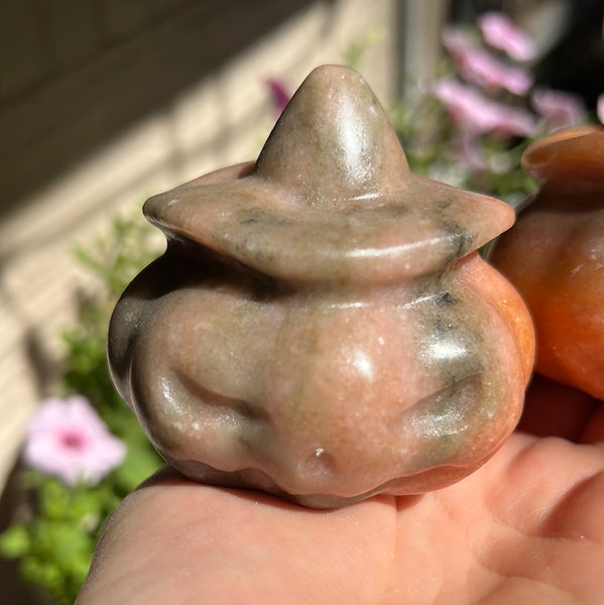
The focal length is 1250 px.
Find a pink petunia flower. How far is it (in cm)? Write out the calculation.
Location: (482, 111)
Edges: (433, 90), (533, 131)
Apparent span = √((533 - 433)² + (131 - 90)²) = 108 px
True span ≈ 5.5 cm
Depth = focal length · true span / apparent span = 1250 · 5.5 / 108 = 63.7 cm
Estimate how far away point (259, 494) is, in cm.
37.6
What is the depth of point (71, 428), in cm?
52.1
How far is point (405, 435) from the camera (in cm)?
35.4
